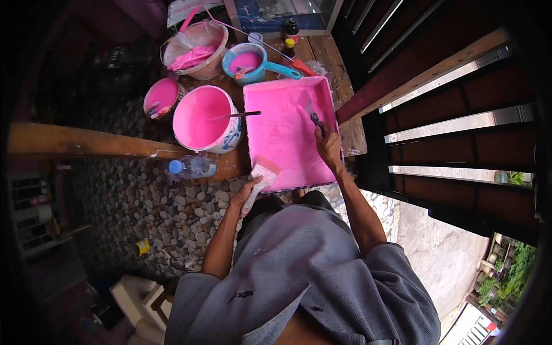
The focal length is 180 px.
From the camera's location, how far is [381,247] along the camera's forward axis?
28.5 cm

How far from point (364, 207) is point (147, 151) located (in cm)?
55.1

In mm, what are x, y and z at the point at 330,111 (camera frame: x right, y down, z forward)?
(171, -207, 519)

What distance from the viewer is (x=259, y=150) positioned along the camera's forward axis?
0.550 metres

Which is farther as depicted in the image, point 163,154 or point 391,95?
point 163,154

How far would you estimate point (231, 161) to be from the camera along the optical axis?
0.606 meters

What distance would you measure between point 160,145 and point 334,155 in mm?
480

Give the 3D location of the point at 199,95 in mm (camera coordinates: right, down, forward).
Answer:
(-235, -246, 461)

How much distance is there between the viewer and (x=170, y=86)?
0.446 meters

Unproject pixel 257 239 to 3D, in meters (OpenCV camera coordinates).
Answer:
(-0.041, 0.131, 0.351)

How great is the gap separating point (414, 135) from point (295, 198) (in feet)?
4.640

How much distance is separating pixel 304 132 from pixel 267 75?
0.266 metres

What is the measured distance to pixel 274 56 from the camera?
577mm

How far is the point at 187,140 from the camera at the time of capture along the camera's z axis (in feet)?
1.527

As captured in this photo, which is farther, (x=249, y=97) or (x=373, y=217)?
(x=249, y=97)

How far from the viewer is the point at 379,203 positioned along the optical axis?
1.422m

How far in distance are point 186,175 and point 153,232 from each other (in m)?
1.453

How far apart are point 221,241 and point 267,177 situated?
0.735 ft

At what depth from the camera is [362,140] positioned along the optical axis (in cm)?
59.7

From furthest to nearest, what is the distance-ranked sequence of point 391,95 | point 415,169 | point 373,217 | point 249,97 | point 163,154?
1. point 415,169
2. point 249,97
3. point 163,154
4. point 373,217
5. point 391,95

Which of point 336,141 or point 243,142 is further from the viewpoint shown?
point 243,142

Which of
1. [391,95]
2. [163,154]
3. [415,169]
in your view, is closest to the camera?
[391,95]

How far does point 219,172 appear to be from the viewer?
0.608 meters
